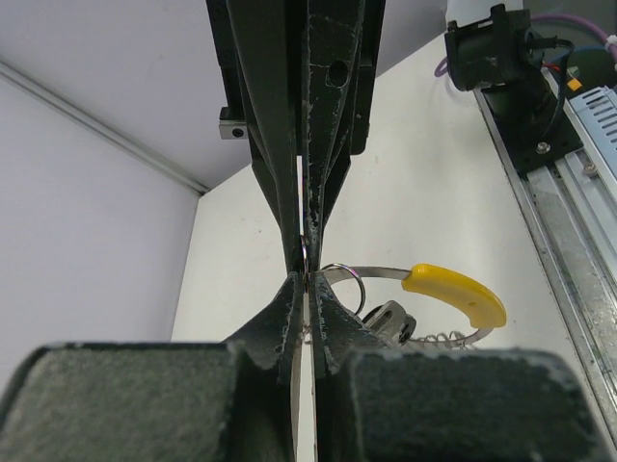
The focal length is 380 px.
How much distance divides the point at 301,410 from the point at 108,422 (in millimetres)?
60

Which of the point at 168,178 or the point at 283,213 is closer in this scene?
the point at 283,213

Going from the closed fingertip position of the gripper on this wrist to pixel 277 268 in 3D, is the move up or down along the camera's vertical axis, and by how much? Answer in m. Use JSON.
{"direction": "down", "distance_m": 0.040}

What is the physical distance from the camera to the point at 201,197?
1.004 m

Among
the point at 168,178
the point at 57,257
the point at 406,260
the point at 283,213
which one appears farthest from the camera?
the point at 168,178

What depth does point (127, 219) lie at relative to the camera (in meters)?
0.853

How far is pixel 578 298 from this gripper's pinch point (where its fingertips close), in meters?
0.328

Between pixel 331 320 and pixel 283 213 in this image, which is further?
pixel 283 213

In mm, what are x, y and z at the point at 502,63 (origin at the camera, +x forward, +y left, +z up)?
(379, -196, 174)

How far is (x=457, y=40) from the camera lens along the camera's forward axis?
39.7 cm

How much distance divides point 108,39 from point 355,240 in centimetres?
61.0

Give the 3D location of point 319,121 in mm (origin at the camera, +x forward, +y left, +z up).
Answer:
(143, -4, 43)

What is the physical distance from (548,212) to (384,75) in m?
0.422

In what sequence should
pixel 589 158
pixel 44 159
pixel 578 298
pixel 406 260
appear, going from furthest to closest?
1. pixel 44 159
2. pixel 406 260
3. pixel 589 158
4. pixel 578 298

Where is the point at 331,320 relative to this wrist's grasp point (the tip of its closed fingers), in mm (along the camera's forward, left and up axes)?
(-54, -5, -3)

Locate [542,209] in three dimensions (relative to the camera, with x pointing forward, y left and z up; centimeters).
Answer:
(41.0, -25.5, 2.8)

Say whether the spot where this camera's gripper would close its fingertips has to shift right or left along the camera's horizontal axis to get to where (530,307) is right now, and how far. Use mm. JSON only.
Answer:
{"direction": "right", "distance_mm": 221}

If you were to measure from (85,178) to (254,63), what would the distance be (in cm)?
82.2

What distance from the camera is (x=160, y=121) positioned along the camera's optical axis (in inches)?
34.52

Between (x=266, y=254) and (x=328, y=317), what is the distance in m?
0.614

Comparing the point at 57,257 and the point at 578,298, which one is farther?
the point at 57,257

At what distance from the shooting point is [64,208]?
0.753 meters

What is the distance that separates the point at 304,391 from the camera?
0.088 m

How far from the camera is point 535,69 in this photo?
1.306 feet

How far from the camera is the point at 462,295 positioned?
0.146 metres

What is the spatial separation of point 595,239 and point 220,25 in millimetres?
390

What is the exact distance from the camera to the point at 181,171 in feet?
3.306
